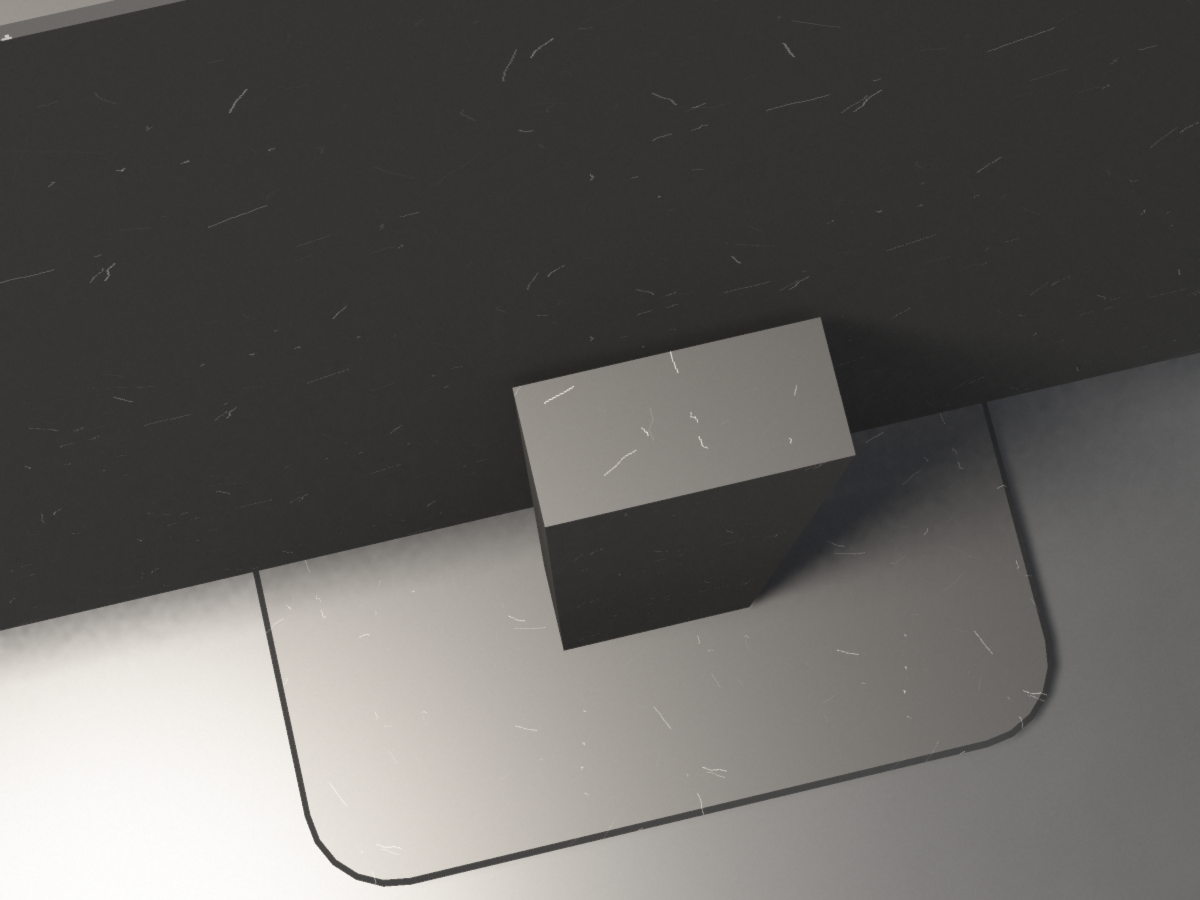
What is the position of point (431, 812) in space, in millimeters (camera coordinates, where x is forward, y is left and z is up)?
(653, 48, -103)

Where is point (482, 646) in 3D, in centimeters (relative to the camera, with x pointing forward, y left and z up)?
(66.0, 3.4, -5.6)

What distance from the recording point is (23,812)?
2.172ft

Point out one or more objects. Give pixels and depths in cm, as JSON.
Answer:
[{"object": "monitor", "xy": [653, 328], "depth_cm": 38.4}]

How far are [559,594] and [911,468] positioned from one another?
193 millimetres

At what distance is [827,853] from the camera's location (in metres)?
0.661

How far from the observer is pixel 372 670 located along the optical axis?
0.659 meters

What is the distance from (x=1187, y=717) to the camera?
2.191 feet

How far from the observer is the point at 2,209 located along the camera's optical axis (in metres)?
0.247

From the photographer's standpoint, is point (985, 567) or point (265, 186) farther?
point (985, 567)

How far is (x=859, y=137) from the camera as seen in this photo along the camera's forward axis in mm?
298

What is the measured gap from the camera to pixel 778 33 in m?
0.250

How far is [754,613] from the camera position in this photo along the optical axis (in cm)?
66.2

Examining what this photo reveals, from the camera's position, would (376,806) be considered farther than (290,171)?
Yes

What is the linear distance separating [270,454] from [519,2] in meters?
0.203

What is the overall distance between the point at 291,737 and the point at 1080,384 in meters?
0.254

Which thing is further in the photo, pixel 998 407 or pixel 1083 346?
pixel 998 407

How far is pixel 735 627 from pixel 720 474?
271 mm
